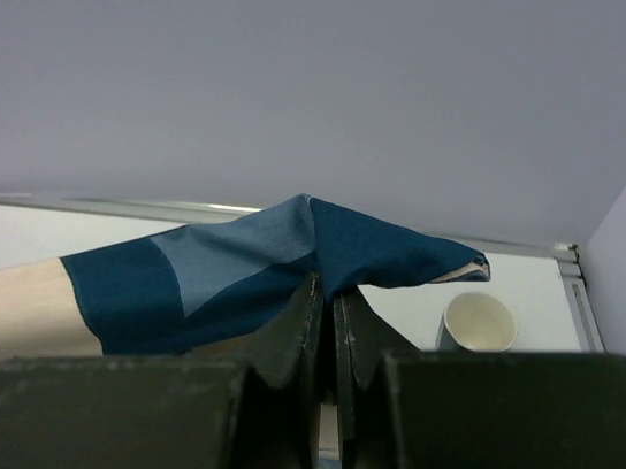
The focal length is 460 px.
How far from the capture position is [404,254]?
0.143 metres

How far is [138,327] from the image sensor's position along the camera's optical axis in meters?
0.147

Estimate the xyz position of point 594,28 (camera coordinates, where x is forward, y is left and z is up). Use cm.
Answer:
(47.3, -30.8, 22.6)

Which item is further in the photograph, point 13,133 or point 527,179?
point 13,133

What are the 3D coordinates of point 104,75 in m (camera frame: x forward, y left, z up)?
(0.612, 0.283, 0.216)

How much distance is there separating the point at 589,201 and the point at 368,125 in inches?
14.00

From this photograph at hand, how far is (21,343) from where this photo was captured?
0.153m

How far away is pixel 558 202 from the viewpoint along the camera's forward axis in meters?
0.669

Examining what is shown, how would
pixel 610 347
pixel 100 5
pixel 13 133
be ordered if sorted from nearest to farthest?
1. pixel 100 5
2. pixel 610 347
3. pixel 13 133

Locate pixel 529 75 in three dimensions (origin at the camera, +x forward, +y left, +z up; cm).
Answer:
(52.5, -26.0, 19.1)

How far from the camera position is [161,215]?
0.784 m

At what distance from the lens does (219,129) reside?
65.8 cm

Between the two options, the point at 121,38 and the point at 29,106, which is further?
the point at 29,106

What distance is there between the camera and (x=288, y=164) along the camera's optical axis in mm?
692

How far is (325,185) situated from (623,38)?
426 millimetres

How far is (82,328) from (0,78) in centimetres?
66.0

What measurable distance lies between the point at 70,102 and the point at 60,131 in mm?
70

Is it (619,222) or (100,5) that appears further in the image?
(619,222)

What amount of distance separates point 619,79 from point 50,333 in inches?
24.19

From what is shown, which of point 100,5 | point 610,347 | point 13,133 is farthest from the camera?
point 13,133

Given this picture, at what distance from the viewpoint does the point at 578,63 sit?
1.657ft

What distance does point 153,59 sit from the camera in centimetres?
58.1

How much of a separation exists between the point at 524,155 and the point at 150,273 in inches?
23.24
